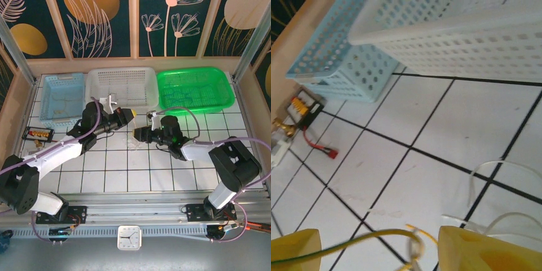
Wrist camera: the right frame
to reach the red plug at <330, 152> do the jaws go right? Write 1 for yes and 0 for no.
0
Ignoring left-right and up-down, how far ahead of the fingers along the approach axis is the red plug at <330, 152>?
26.4 cm forward.
